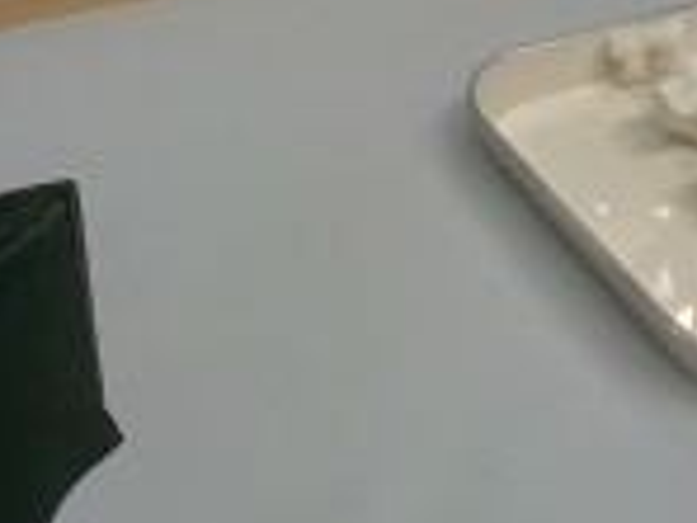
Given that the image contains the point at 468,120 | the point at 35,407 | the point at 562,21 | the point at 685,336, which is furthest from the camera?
the point at 562,21

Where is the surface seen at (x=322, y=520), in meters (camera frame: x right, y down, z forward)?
(-0.005, 0.055, 0.227)

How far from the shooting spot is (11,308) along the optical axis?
0.270 ft

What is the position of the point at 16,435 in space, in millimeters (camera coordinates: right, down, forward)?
(-25, 13, 83)

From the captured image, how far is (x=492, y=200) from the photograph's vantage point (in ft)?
0.988

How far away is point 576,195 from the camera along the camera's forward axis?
29.9cm

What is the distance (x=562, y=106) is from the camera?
331 millimetres

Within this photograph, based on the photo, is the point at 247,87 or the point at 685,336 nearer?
the point at 685,336

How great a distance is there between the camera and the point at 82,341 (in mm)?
92

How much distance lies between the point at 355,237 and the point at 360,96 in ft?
0.231

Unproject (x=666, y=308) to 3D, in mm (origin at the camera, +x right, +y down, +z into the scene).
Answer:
(77, 12, 242)

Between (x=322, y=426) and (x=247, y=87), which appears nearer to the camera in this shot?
(x=322, y=426)

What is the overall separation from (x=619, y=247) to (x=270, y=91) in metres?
0.132

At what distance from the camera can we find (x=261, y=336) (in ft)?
0.876

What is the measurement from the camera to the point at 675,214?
290mm

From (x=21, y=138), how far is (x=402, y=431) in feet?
0.541

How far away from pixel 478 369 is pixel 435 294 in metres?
0.028

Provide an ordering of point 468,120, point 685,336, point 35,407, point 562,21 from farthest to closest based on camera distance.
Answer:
point 562,21 → point 468,120 → point 685,336 → point 35,407

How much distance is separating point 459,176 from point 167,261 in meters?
0.089

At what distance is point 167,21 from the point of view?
38.4 cm

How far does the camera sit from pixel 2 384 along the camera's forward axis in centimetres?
8.1

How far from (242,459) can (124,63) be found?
0.576 ft
